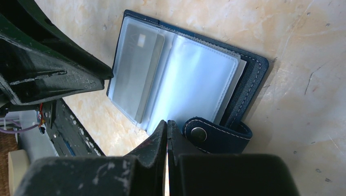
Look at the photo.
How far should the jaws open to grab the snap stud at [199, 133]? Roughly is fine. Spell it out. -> one centimetre
